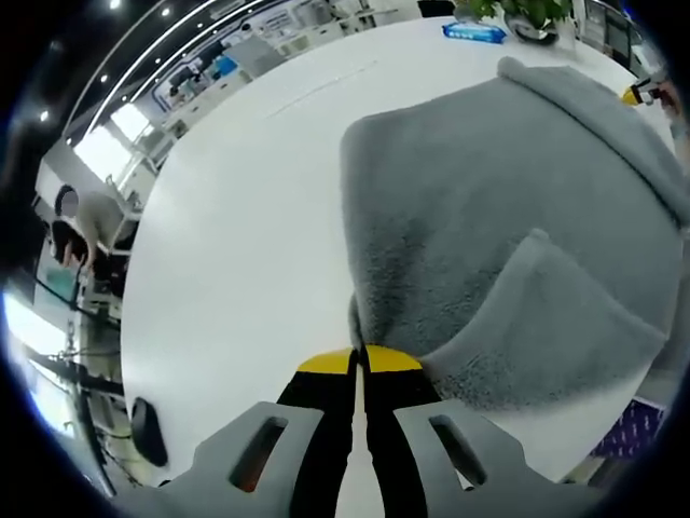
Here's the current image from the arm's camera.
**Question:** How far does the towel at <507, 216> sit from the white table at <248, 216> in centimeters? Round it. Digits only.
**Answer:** 23

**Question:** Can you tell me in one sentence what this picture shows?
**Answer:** A gripper with yellow-tipped black fingers is at the edge of a partly folded grey cloth on a white table, in a bright office-like room with a person bending over on the left.

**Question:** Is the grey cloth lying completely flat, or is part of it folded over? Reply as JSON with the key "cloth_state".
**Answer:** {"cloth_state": "partly folded over"}

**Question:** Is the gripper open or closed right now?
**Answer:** Closed, or very nearly so

